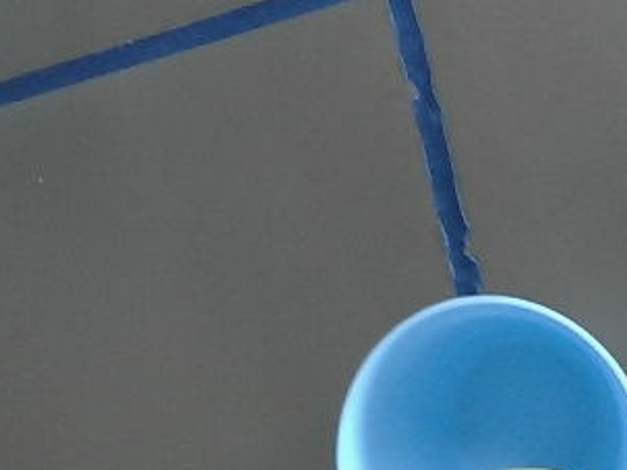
depth offset the surface at 301,21 relative to the cup @ 495,425: 53 millimetres
depth to the surface at 3,439: 378 millimetres
spatial distance the surface at 367,297 to the cup @ 495,425: 65 millimetres
the surface at 367,297 depth estimate: 335 millimetres
measured depth of the surface at 96,65: 375 millimetres
the surface at 307,183 depth estimate: 345 millimetres
dist the surface at 307,183 to the surface at 385,5: 70 millimetres
